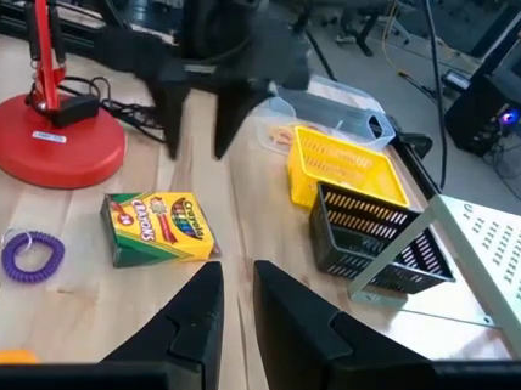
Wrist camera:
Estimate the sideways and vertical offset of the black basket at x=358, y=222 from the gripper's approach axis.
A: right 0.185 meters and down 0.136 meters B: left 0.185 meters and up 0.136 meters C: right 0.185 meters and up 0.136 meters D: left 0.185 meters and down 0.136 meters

A

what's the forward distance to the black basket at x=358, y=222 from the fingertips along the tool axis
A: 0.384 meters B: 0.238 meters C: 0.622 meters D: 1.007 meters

A

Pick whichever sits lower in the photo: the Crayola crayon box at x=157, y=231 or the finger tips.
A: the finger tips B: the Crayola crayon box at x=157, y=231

A

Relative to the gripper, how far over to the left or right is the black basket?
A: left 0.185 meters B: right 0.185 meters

B

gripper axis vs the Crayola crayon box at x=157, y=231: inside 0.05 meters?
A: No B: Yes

A

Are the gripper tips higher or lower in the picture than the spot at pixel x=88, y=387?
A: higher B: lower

A

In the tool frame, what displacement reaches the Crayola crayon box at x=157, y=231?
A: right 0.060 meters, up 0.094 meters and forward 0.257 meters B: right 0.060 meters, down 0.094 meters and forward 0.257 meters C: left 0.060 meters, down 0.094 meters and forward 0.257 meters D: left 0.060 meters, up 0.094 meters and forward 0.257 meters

C

